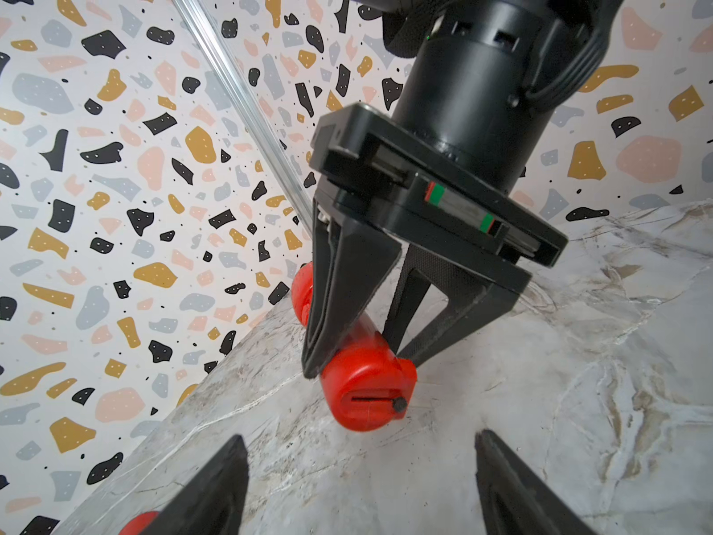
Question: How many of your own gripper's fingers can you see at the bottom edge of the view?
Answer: Two of my gripper's fingers are visible.

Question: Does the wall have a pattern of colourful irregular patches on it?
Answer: Yes, it does.

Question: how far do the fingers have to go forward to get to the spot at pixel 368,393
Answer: 28mm

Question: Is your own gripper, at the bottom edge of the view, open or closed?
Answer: My gripper is open.

